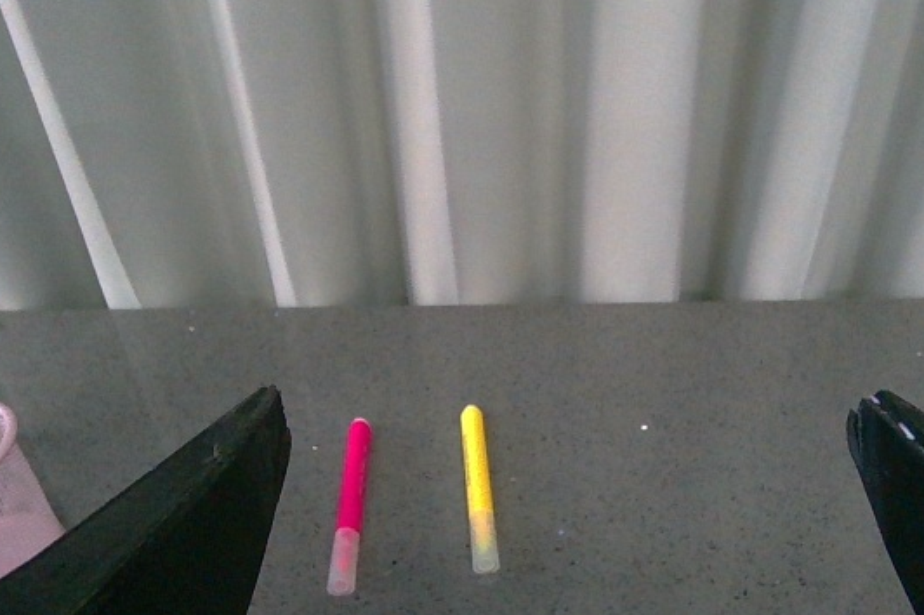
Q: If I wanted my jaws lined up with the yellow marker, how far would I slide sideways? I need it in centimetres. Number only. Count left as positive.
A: 2.6
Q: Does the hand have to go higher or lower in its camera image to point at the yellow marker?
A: down
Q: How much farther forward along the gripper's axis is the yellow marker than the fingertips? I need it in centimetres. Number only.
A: 25.4
